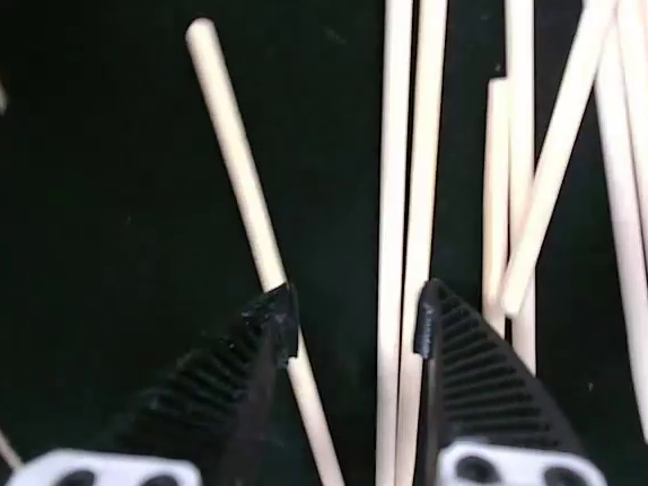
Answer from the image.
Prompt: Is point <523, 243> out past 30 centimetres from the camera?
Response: No.

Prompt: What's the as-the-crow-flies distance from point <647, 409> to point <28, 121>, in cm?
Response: 17.9 centimetres.

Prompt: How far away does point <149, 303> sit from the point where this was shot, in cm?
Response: 13.6 centimetres.

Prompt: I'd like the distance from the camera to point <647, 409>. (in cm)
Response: 14.2 centimetres.

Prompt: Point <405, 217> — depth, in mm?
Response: 131 millimetres.

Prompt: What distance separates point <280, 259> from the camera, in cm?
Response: 13.3 centimetres.

